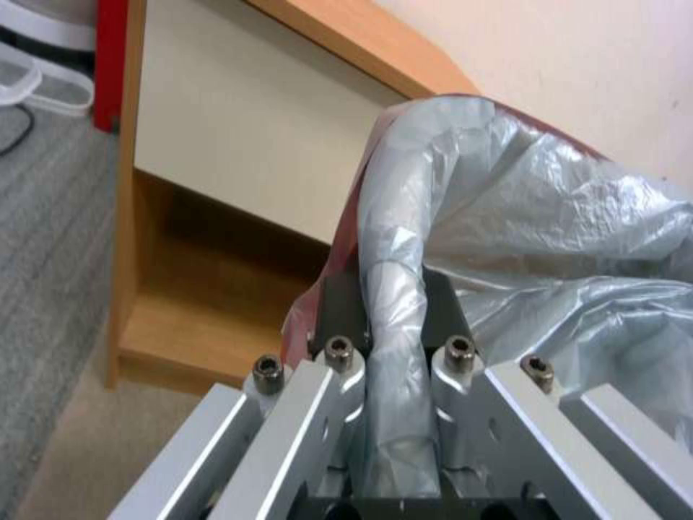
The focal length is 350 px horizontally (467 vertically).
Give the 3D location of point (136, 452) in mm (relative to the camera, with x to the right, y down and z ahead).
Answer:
(-268, 185, 444)

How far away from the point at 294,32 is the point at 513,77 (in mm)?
573

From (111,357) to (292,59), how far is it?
0.369 metres

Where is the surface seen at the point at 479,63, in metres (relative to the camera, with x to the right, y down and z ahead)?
(0.257, -0.284, 0.676)

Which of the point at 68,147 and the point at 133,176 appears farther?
the point at 68,147

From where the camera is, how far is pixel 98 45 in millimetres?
701

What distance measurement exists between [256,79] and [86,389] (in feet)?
1.297

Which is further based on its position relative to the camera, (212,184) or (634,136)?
(634,136)

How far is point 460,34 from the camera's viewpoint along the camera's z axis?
2.124ft

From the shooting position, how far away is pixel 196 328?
1.707ft

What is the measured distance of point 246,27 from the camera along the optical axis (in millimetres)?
283

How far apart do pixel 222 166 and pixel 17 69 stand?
75.5cm

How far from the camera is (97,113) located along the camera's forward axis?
77.0cm

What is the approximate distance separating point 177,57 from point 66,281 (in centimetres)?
41.1

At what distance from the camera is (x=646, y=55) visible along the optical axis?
71.1cm

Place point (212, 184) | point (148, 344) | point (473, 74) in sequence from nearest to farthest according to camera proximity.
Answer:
point (212, 184) < point (148, 344) < point (473, 74)

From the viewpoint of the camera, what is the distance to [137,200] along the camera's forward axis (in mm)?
373

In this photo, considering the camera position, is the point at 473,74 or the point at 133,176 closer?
the point at 133,176

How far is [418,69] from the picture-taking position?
347 millimetres

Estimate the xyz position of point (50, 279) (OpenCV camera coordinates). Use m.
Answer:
(-0.448, 0.023, 0.527)

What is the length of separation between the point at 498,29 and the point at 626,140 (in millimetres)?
408

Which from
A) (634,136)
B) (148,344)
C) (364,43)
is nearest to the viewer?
(364,43)

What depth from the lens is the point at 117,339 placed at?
43.7 centimetres
